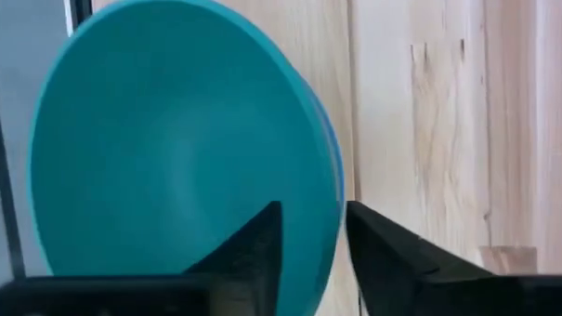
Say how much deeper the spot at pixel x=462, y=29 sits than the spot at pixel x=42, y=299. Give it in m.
0.189

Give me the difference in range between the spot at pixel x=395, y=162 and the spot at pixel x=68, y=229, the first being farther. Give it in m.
0.088

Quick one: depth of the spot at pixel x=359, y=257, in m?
0.091

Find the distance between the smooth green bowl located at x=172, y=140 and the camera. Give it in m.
0.177

